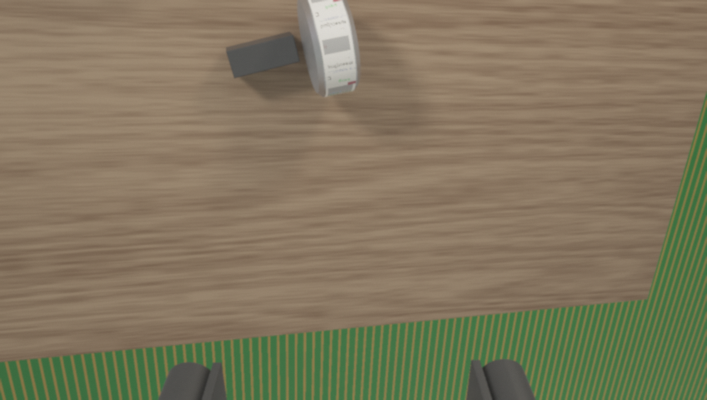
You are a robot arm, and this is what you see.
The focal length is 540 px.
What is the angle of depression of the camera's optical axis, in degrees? 64°
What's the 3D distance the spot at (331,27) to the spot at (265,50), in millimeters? 73 mm
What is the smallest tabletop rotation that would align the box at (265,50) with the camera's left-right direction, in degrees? 12°
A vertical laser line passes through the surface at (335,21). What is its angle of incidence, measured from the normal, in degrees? 29°
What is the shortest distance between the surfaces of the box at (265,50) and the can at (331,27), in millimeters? 8 mm
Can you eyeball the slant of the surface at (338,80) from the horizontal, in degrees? 36°
